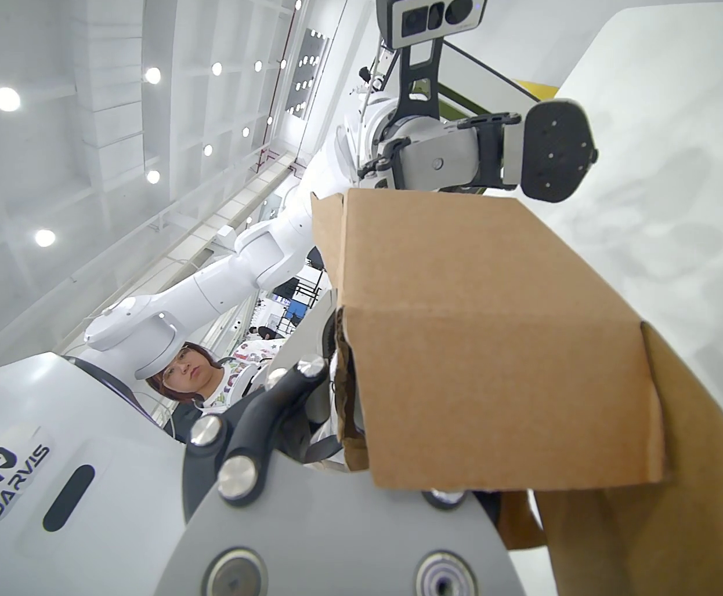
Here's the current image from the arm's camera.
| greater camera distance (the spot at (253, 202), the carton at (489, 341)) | The spot at (253, 202) |
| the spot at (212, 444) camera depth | 68 millimeters |
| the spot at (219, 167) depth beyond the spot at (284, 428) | 5049 millimeters |
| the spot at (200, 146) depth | 4504 millimeters |
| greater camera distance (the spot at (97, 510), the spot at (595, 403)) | The spot at (97, 510) |
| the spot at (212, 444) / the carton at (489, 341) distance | 73 millimeters |
